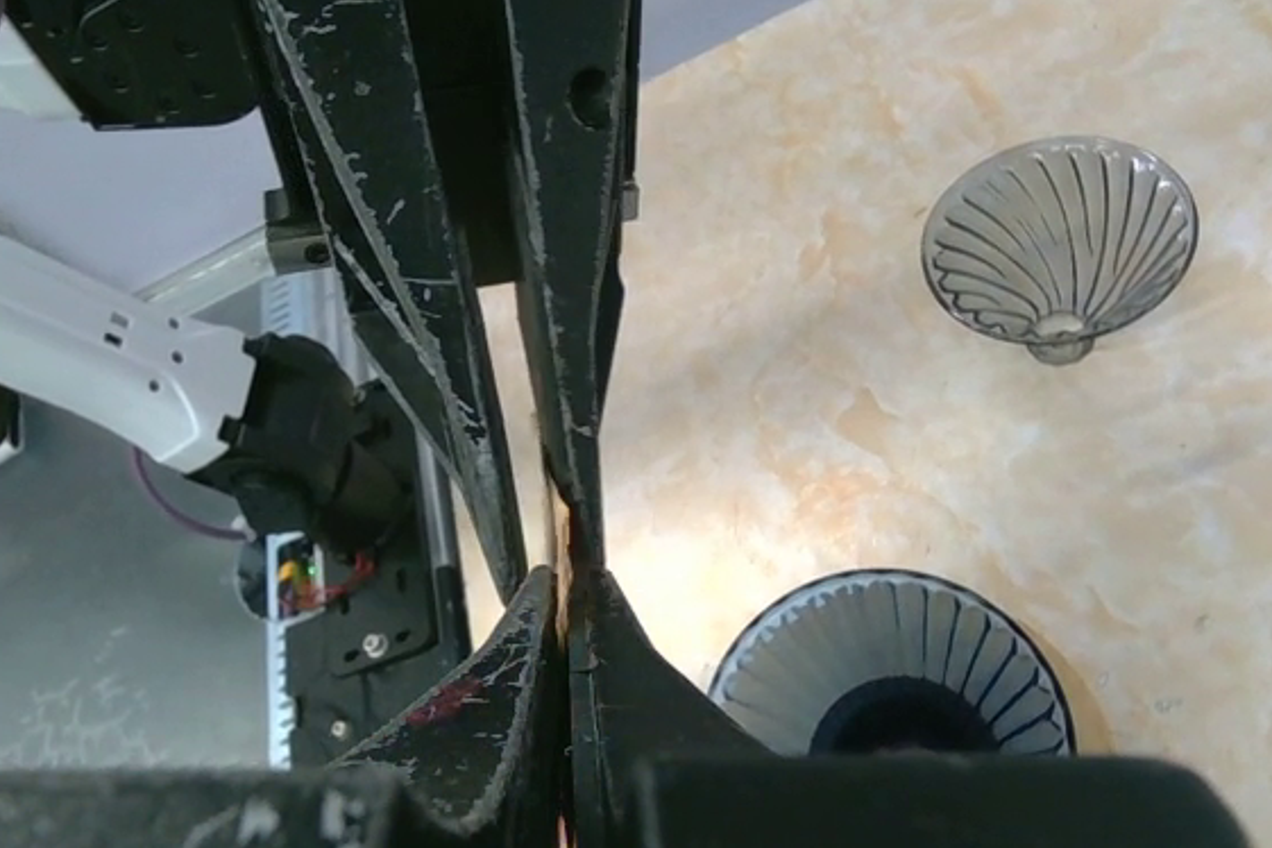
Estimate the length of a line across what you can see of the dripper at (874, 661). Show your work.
Physical size ~ 8.6 cm
Edge pixels: (722, 661), (1048, 663)
Size in the image = sqrt((1048 - 722)**2 + (663 - 661)**2) = 326 px
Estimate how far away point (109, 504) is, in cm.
72.1
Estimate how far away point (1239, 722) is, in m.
0.389
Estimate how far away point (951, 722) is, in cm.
29.7
